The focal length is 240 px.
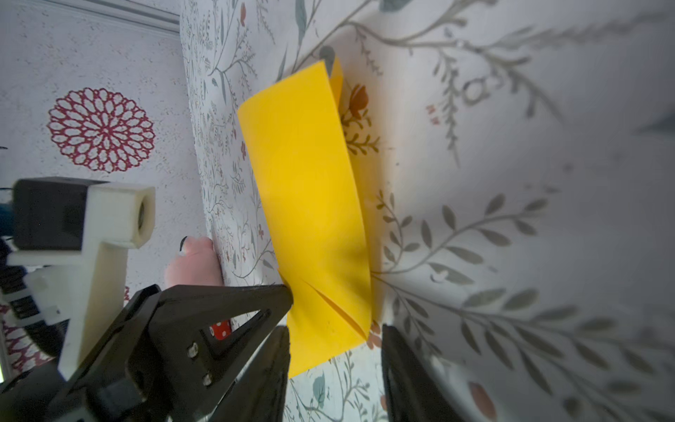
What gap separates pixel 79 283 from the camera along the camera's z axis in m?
0.116

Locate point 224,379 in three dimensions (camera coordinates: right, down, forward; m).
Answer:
(-0.069, 0.101, 0.146)

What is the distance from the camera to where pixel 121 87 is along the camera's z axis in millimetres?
528

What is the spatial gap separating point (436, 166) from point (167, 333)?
153 millimetres

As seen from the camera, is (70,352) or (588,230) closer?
(588,230)

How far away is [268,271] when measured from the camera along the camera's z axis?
8.63 inches

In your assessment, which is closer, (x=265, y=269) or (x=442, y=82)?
(x=442, y=82)

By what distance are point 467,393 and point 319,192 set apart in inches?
3.36

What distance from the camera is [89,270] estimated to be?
11.5 centimetres

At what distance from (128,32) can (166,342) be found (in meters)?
0.704

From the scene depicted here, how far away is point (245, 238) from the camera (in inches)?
10.69

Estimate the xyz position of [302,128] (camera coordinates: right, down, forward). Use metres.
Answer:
(-0.015, -0.032, 0.106)

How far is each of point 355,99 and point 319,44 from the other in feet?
0.126

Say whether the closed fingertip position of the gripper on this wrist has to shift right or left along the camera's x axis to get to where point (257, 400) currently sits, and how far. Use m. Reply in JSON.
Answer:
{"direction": "left", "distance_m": 0.020}

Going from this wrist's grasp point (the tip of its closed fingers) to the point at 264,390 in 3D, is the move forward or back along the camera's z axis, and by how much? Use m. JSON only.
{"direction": "back", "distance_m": 0.028}

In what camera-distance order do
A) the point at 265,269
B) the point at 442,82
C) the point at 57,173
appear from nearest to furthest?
the point at 442,82 < the point at 265,269 < the point at 57,173

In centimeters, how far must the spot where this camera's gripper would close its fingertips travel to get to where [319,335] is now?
4.9

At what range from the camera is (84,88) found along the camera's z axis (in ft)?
1.624

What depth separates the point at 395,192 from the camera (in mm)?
86

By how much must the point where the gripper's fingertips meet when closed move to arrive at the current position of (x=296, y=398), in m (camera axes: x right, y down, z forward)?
(-0.033, 0.103, 0.104)

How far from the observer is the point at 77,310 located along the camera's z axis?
0.118 meters

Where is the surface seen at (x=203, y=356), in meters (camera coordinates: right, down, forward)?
(-0.081, 0.086, 0.143)

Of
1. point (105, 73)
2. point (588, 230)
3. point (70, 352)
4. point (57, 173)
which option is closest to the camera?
point (588, 230)

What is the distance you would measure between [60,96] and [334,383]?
0.718 metres

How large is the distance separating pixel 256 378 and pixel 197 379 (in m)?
0.102

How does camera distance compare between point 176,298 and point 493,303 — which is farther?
point 176,298

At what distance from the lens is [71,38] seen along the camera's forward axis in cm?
48.3
